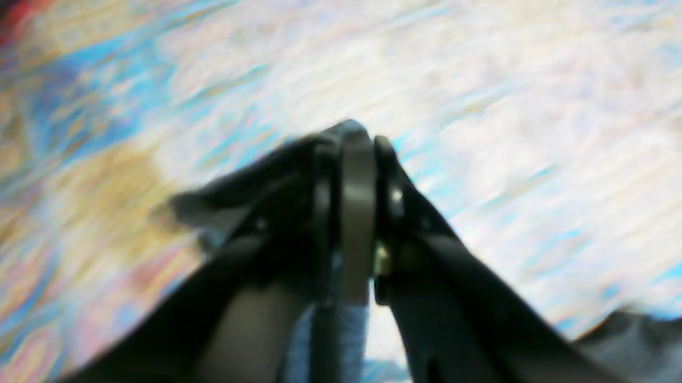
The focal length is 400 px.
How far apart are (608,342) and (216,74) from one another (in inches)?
14.19

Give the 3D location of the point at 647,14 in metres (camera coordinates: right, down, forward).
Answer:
(0.279, -0.162, 0.347)

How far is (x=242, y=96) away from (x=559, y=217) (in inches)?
10.54

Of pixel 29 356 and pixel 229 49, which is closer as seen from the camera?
pixel 29 356

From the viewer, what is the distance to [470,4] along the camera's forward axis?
0.354 m

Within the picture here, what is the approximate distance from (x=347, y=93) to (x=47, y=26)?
0.890 ft

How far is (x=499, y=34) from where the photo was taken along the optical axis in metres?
0.343

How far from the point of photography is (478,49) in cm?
33.9

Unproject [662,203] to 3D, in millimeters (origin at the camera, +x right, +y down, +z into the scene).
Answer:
(246, 9, 294)

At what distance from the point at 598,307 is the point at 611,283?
0.79 inches

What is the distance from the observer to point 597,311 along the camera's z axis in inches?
10.70

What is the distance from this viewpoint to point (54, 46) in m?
0.347

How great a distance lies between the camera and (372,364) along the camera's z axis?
26.6cm

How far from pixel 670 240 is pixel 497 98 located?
166mm

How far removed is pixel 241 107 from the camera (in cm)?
33.0

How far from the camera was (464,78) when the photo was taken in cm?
33.0

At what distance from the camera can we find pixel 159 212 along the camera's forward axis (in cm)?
30.1

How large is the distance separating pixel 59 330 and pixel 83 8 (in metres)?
0.277

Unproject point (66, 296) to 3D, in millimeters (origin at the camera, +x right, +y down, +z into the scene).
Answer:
(-191, 73, 283)
